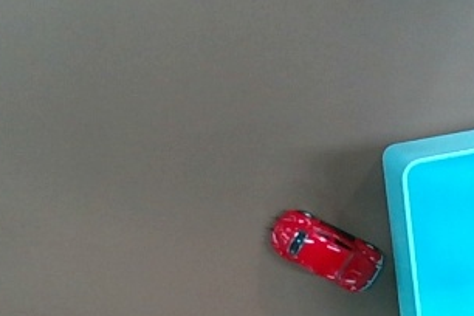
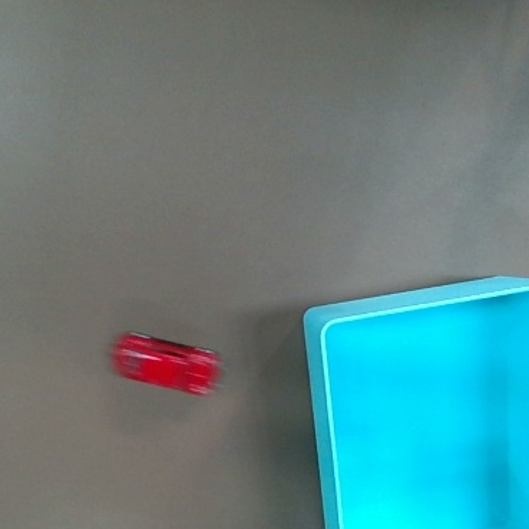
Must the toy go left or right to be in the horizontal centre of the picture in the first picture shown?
left

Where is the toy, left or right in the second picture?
left

